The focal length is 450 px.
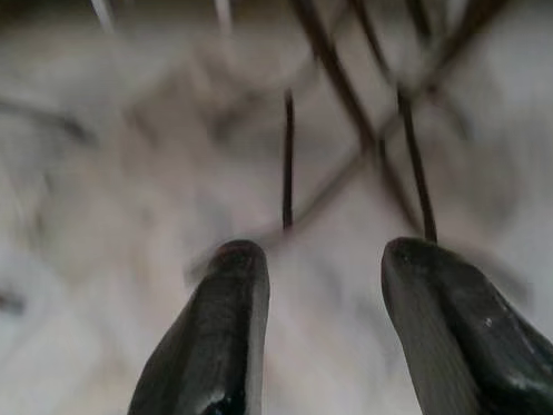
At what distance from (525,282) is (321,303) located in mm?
365

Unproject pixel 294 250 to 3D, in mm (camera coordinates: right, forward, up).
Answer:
(34, 853, -84)

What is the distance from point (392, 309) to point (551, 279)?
2.740 feet

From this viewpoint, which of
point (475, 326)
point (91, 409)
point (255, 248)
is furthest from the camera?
point (91, 409)

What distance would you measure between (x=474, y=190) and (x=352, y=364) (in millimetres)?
441

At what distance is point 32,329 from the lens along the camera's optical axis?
81.8 cm

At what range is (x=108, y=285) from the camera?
2.778ft

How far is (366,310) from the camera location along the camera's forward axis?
791mm

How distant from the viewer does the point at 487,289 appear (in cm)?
6.8

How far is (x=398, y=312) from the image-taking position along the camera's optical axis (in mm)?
95

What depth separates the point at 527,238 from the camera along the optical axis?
2.755 ft

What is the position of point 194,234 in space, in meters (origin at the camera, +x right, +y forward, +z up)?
(-0.164, 0.897, -0.055)

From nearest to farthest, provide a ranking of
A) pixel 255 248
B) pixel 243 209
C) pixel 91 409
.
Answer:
pixel 255 248, pixel 91 409, pixel 243 209

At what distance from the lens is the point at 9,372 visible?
2.600 feet

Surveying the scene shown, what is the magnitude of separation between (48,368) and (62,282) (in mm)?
160

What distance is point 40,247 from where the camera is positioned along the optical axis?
905 millimetres

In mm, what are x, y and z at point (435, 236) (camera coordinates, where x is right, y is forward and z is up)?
(258, 725, -48)

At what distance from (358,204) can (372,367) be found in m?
0.321

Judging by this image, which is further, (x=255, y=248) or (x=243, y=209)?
(x=243, y=209)

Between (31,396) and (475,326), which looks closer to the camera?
(475,326)

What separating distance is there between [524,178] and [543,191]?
46 millimetres

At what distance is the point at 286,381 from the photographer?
739mm

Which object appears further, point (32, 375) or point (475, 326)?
point (32, 375)
